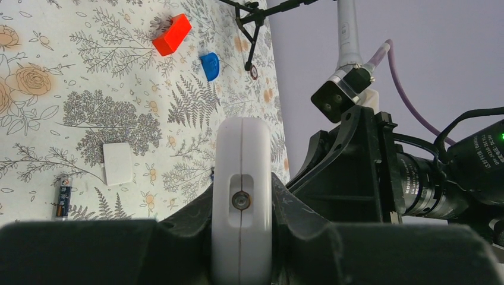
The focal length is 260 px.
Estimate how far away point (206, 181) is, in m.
0.459
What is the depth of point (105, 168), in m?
0.290
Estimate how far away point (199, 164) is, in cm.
44.7
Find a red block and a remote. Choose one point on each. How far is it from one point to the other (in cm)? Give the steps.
Red block: pixel (172, 34), depth: about 37.8 cm
Remote: pixel (242, 178), depth: about 7.9 cm
Gap in the image plane: about 21.1 cm
Depth gap = 37.8 - 7.9 = 29.9 cm
Total distance = sqrt(gap in the image plane^2 + depth gap^2) = sqrt(21.1^2 + 29.9^2) = 36.6 cm
